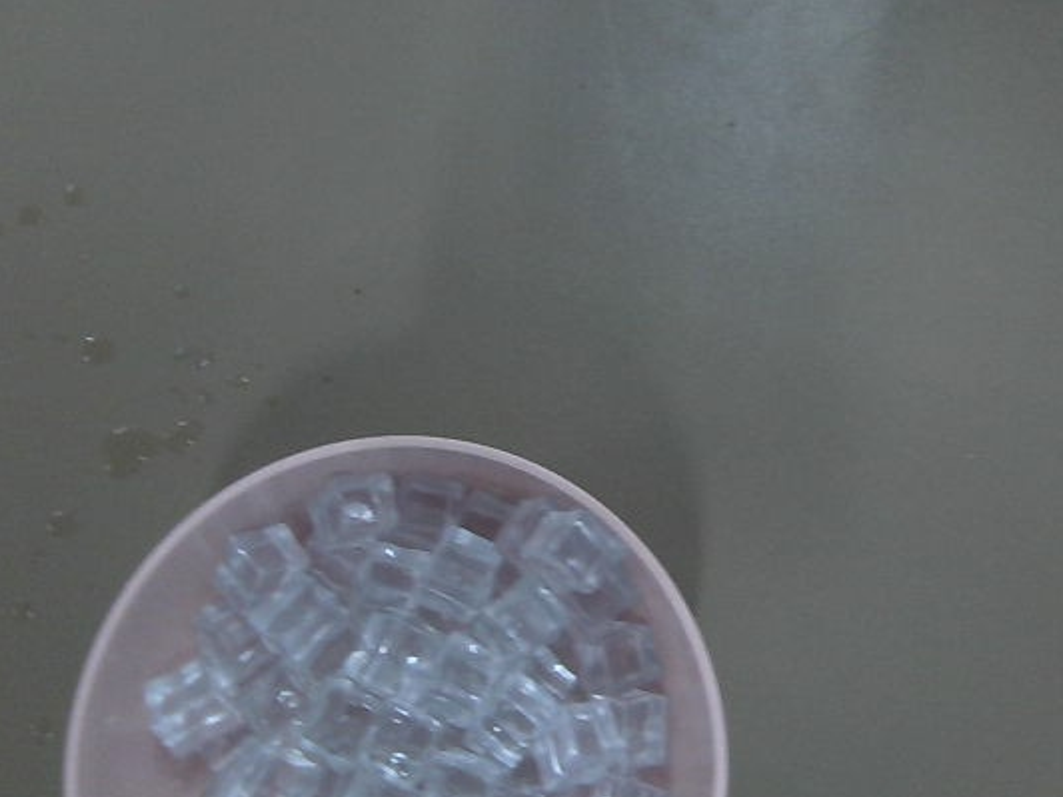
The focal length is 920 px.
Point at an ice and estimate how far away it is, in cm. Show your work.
Pixel: (192, 720)
Opposite edges: (164, 676), (210, 745)
Size in the image = √((210 − 164)² + (745 − 676)²) = 83 px
Actual size ≈ 2.8 cm
Depth = focal length × actual size ÷ size in the image = 920 × 2.8 ÷ 83 = 31.0 cm
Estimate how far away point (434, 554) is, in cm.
32.3
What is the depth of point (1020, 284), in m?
0.39
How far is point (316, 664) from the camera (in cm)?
31.7
